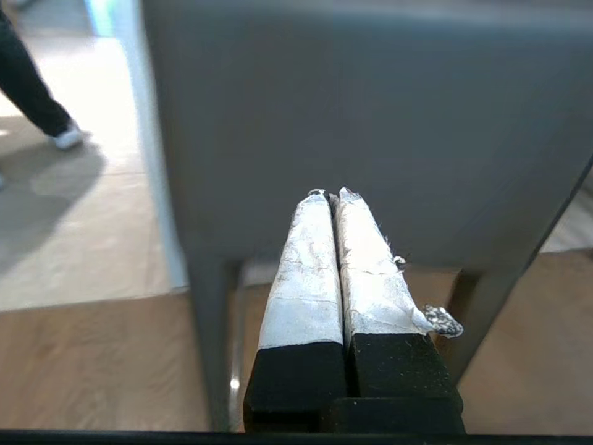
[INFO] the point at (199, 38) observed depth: 0.28 meters
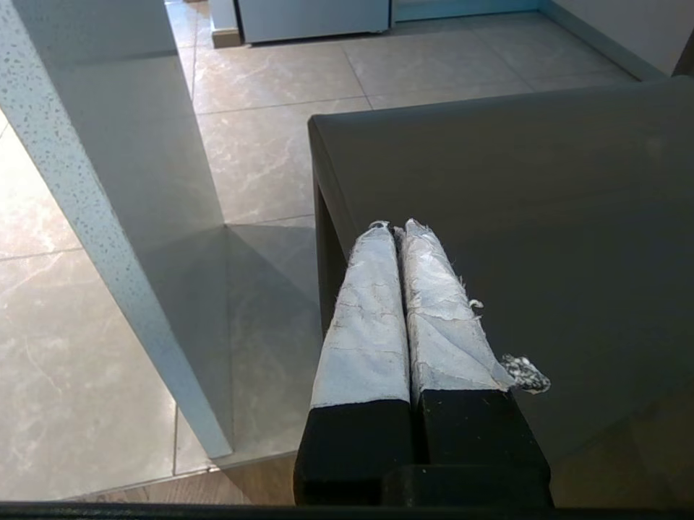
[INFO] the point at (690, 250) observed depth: 0.32 meters
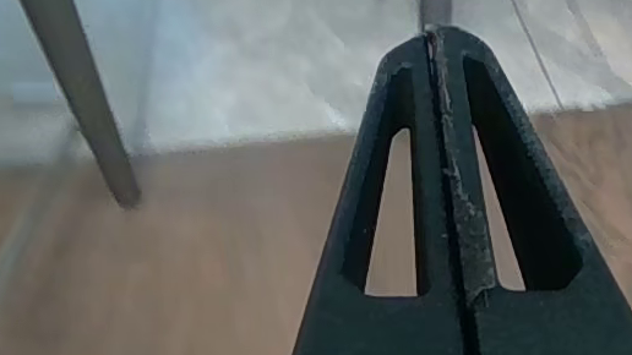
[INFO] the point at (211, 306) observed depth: 0.95 meters
